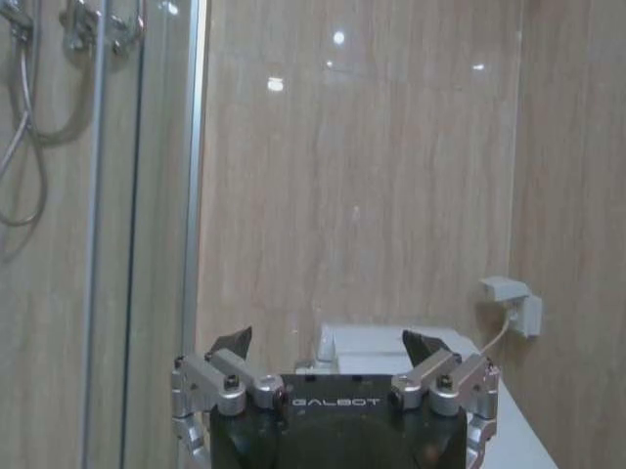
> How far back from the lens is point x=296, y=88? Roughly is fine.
101 cm
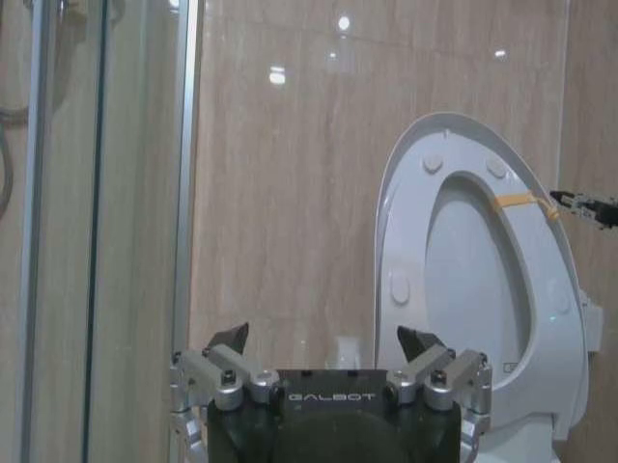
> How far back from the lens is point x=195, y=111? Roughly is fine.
78 cm
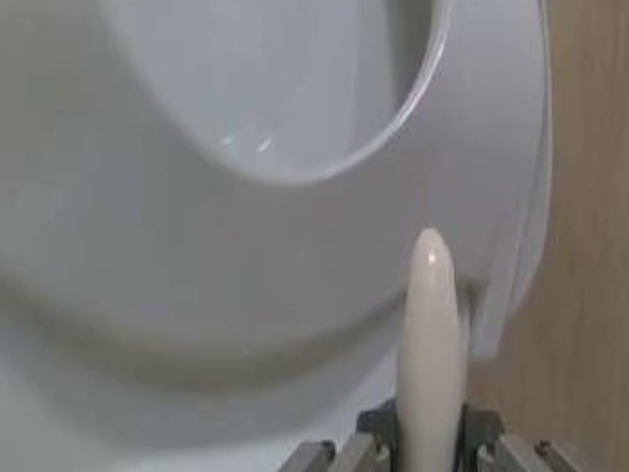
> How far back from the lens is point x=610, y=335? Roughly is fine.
62 cm
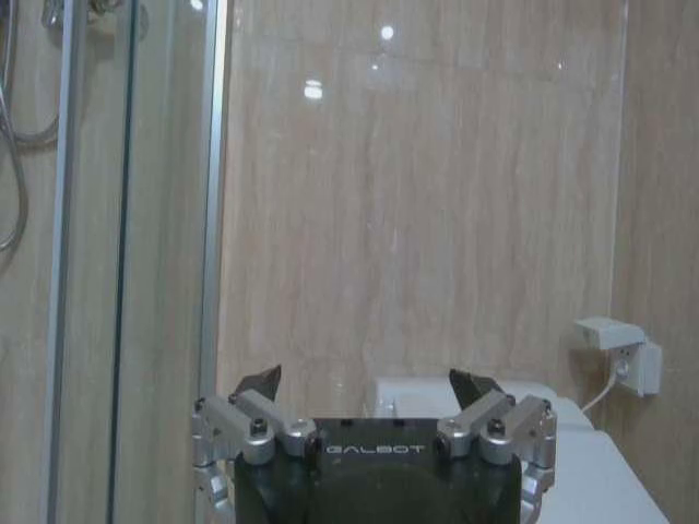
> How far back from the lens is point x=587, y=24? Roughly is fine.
98 cm
